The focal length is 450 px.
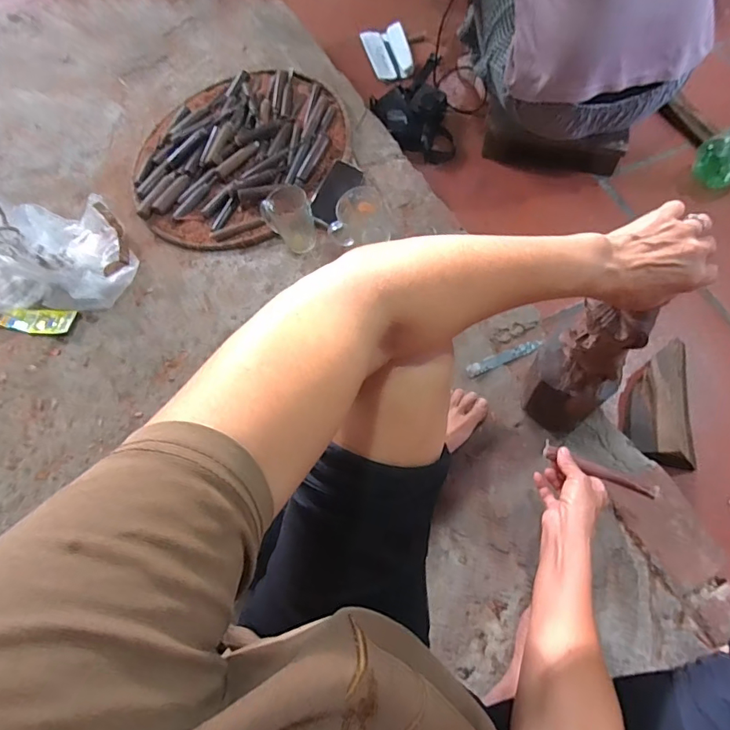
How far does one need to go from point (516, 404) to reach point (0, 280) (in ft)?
3.39

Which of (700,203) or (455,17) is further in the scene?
(455,17)

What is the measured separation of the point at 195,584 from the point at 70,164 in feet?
4.13

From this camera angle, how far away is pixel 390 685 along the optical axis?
0.741 ft

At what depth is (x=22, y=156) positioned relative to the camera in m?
1.07

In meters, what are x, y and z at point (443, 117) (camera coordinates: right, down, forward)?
(0.187, -0.591, 1.085)

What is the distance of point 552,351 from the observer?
622 millimetres

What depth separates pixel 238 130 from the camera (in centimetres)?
101.1

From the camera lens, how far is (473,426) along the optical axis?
713 millimetres

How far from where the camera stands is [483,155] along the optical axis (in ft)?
3.44

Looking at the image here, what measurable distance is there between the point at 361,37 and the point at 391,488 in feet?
4.25

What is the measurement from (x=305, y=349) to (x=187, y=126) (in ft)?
3.41

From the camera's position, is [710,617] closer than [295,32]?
Yes

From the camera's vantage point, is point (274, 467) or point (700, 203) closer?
point (274, 467)

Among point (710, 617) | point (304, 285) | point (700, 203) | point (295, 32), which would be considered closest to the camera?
point (304, 285)

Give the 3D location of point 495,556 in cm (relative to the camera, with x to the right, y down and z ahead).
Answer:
(18.7, 27.4, 65.2)

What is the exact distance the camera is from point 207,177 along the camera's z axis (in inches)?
38.84

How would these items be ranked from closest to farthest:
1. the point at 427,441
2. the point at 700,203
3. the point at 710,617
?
1. the point at 427,441
2. the point at 710,617
3. the point at 700,203

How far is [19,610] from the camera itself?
117 mm

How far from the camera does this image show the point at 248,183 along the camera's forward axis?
0.96 m

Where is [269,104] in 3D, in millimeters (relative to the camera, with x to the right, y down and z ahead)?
(-217, -590, 1030)

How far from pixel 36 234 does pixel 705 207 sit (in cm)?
136.7

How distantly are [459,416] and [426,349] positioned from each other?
1.419 feet
